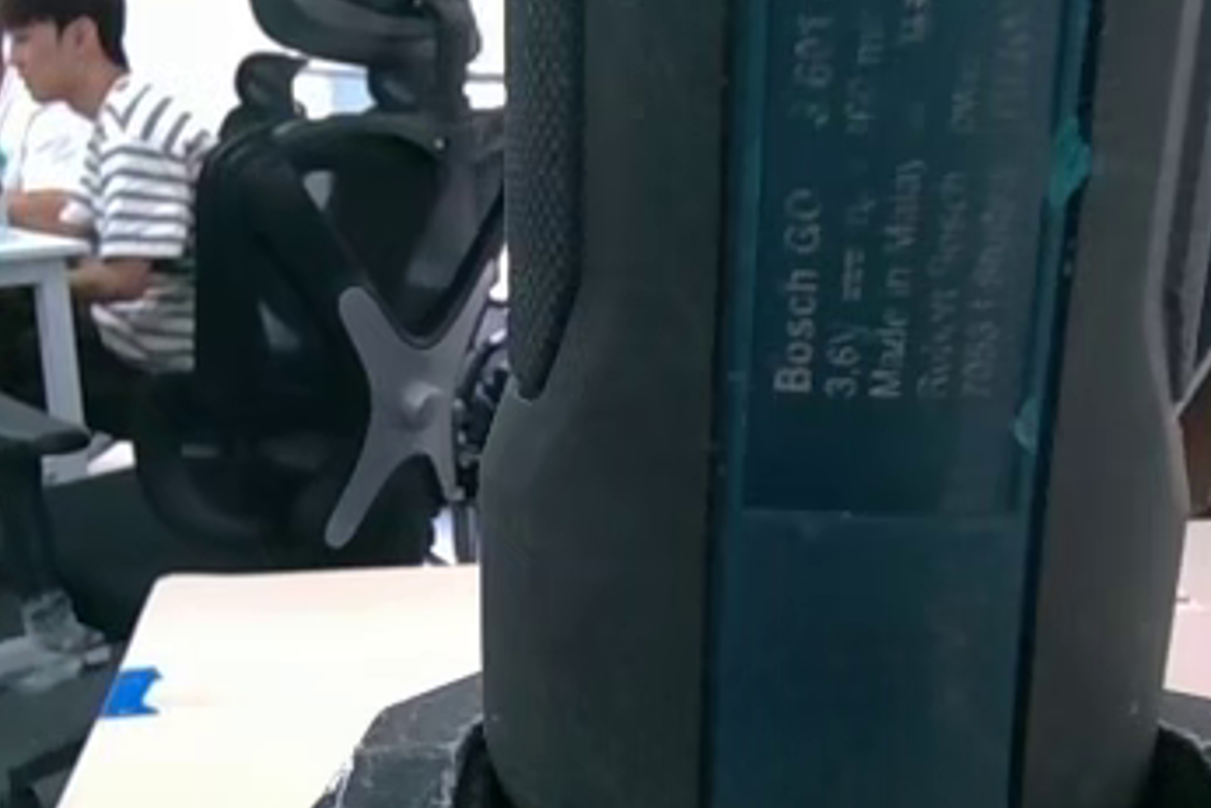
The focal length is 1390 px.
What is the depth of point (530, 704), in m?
0.070
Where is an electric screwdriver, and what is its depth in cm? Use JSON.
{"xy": [859, 155], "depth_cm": 5.8}
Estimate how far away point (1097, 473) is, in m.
0.063
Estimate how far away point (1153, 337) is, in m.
0.063
